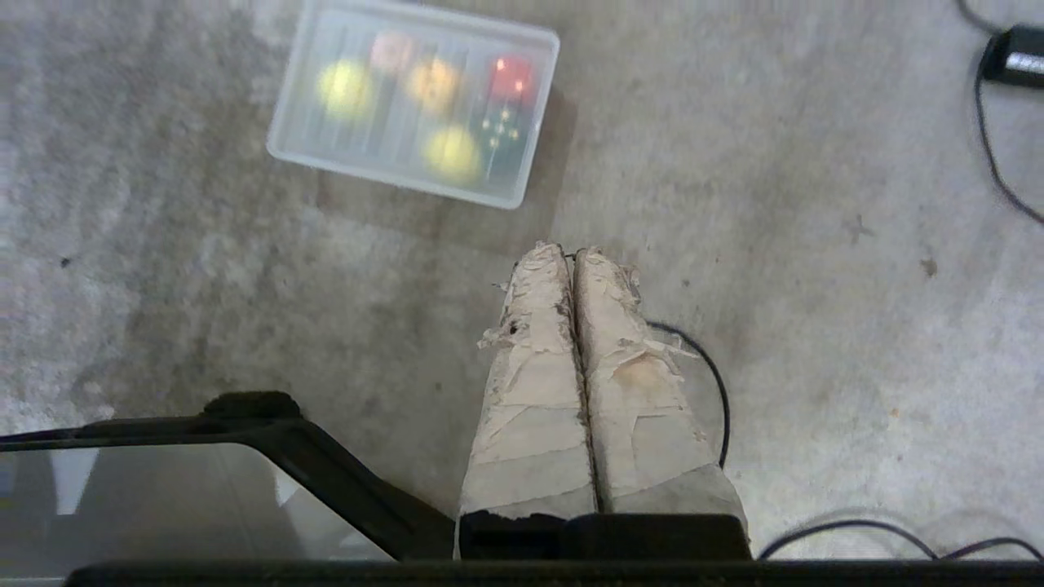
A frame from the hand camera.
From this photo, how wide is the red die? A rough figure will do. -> Approximately 42mm.
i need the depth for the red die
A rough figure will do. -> About 527mm.
